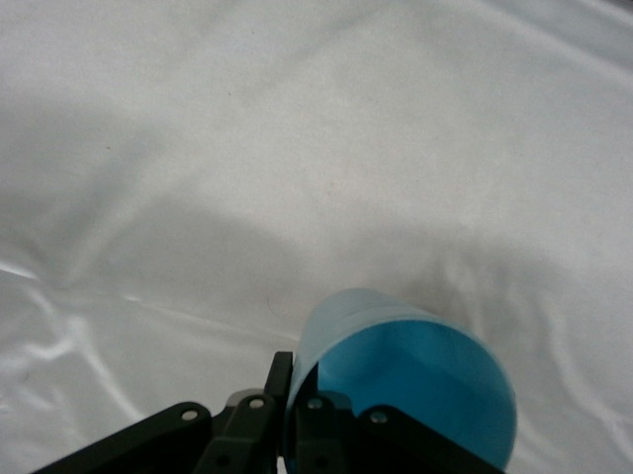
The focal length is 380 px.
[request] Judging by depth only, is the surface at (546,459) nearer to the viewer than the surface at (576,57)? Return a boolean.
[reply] false
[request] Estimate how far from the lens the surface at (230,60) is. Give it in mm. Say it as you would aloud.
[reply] two hundred eighty-six millimetres
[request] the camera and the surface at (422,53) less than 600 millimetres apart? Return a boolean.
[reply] true
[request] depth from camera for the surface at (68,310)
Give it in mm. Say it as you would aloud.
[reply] three hundred eighteen millimetres
